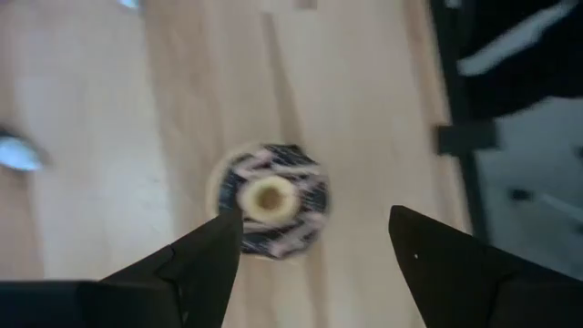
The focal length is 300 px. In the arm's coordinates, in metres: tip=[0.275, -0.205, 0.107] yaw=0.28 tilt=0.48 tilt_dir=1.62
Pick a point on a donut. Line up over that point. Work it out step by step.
Donut: at (268, 181)
Going straight down, the gripper lands at: (292, 211)
Offset right in the image ≈ -0.017 m
Offset up in the image ≈ 0.020 m
Image right, in the arm's axes = (cos(yaw), sin(yaw)) = (cos(0.28), sin(0.28)) = (0.961, 0.276)
Image up, in the arm's axes = (-sin(yaw), cos(yaw)) = (-0.276, 0.961)
Move = offset right × image right + offset up × image up = -0.017 × (0.961, 0.276) + 0.020 × (-0.276, 0.961) = (-0.022, 0.015) m
Target = tip + move = (0.275, -0.205) + (-0.022, 0.015) = (0.253, -0.190) m
Length of the move = √((-0.022)² + 0.015²) = 0.027 m
Lined up already (within 0.02 m)? 0.027 ≥ 0.02, so no
